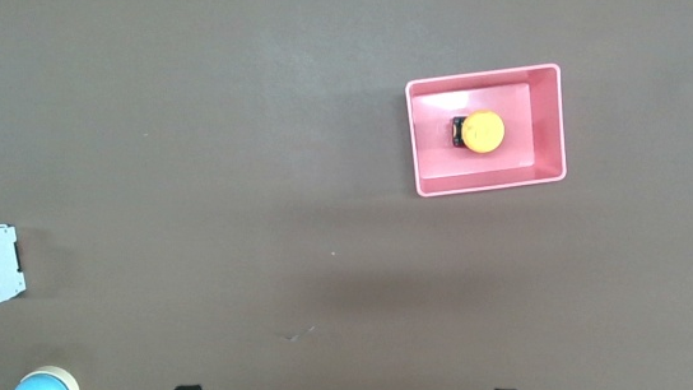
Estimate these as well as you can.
- Suppose the yellow button at (482, 128) gets flicked horizontally so it leaves the picture as soon as possible. Does it go left or right? Answer in JSON.
- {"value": "right"}
- Would the yellow button at (482, 128) sit on the left once the photo is rotated through 180 degrees? Answer in JSON.
- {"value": "yes"}
- If the photo were rotated 360 degrees, which side would the pink box at (525, 93) end up on, right or left? Answer in JSON.
- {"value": "right"}
